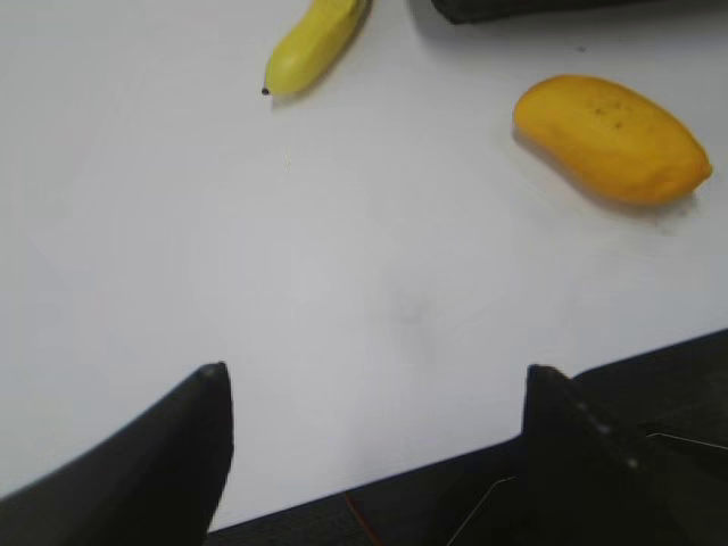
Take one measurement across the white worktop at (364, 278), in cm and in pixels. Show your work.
True size ≈ 35.8 cm
Endpoints: (364, 29), (364, 481)
Apparent size = 481 - 29 = 452 px
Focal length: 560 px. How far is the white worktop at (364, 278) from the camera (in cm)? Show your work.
Depth = focal length * true size / apparent size = 560 * 35.8 / 452 = 44.4 cm
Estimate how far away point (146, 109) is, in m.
0.462
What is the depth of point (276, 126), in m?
0.452
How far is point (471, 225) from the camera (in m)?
0.417
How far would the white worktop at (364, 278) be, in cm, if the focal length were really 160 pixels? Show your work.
Depth = focal length * true size / apparent size = 160 * 35.8 / 452 = 12.7 cm
